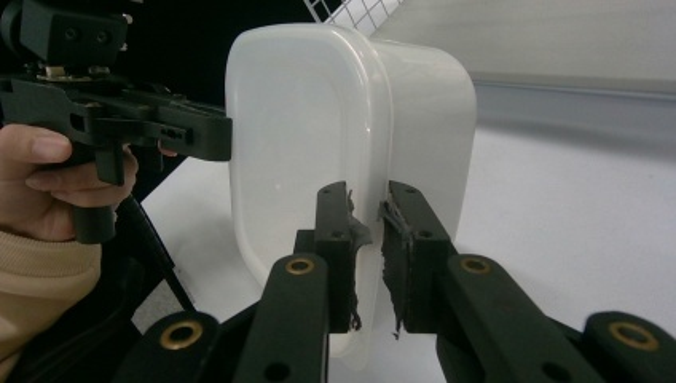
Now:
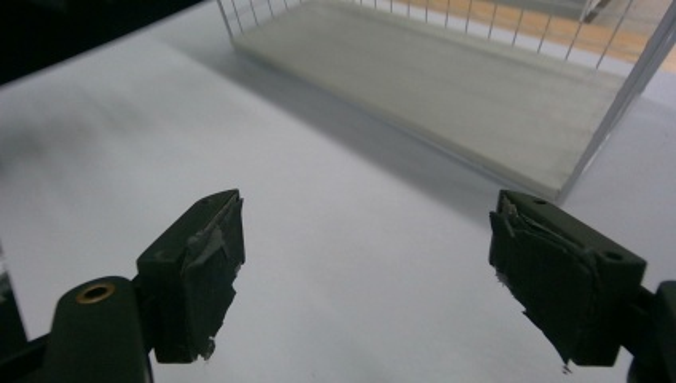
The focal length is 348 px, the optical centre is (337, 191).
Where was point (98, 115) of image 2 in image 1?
hidden
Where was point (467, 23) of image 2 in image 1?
out of view
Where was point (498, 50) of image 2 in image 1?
out of view
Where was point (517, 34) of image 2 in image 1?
out of view
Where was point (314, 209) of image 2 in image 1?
[522, 222]
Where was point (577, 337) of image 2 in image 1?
on the gripper
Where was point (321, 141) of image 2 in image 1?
[490, 139]
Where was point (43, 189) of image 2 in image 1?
[223, 261]
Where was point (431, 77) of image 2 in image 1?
[612, 16]
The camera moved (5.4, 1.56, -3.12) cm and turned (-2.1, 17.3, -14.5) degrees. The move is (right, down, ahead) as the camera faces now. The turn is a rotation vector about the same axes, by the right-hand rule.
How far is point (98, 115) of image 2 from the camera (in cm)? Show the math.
Same point in image 1: hidden, so can't triangulate
Depth by eye ~ 37.4 cm
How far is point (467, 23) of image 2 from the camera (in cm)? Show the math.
Same point in image 1: out of view, so can't triangulate
Depth by eye ~ 38.4 cm
